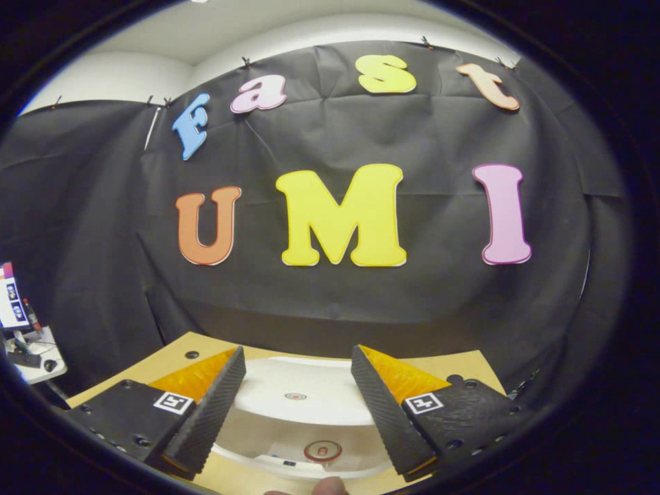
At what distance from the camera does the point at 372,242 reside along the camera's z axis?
58.7cm

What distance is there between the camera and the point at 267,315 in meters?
0.684

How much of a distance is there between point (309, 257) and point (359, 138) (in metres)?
0.425

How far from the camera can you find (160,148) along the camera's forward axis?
728 mm

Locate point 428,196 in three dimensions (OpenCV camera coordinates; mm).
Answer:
(267, -153, 531)

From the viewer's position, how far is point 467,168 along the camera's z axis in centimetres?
48.4

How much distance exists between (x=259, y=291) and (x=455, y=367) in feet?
2.381

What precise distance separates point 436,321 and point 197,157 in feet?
3.521

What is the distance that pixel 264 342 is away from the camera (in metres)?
0.705

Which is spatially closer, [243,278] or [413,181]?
[413,181]

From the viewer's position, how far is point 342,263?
61.8 centimetres

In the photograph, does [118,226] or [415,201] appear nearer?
[415,201]

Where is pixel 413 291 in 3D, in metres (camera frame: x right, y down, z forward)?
(0.235, 0.134, 0.569)

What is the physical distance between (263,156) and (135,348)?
47.18 inches

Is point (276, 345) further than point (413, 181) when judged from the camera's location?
Yes

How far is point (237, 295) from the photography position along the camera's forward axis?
0.703m

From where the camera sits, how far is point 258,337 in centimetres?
70.6

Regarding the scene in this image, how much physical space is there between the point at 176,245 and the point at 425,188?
3.047 feet

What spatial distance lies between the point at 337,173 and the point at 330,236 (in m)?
0.203

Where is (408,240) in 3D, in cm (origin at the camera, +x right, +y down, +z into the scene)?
(20.9, -2.3, 56.1)

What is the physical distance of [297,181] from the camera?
2.002ft
